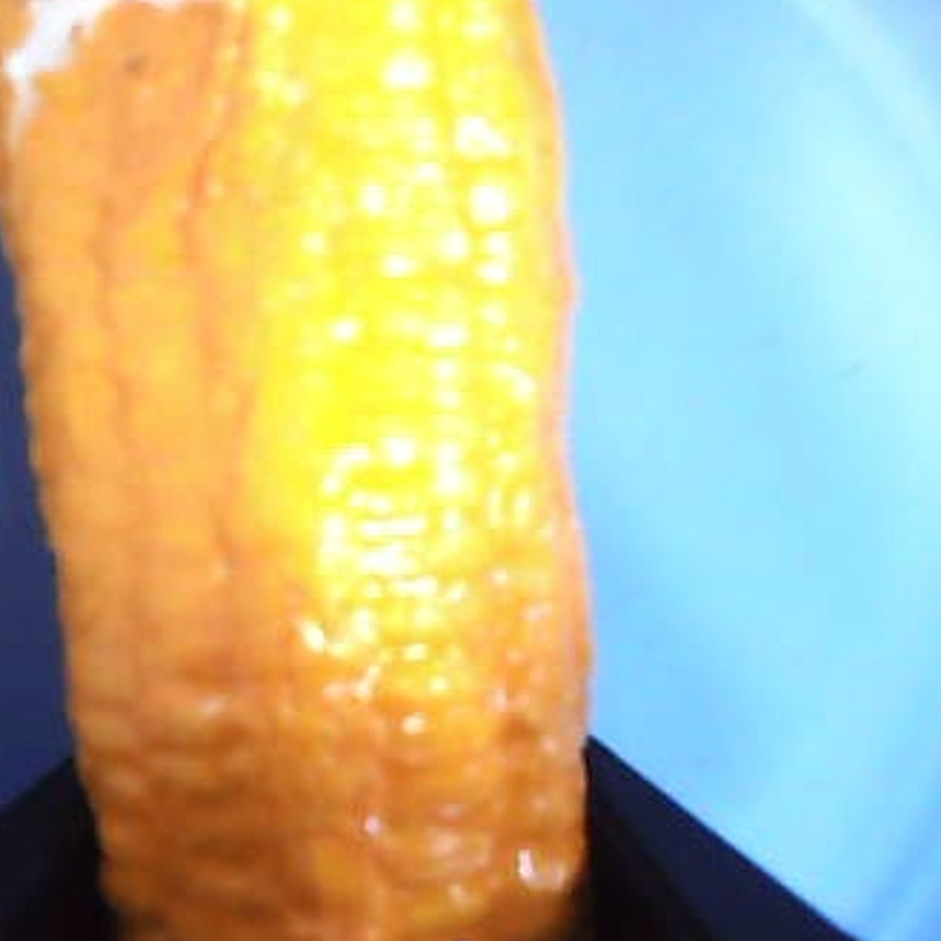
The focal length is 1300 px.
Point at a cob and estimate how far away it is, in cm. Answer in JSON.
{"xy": [298, 464], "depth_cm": 9.3}
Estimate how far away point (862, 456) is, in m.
0.176
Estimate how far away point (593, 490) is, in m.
0.162
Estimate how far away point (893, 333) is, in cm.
17.9
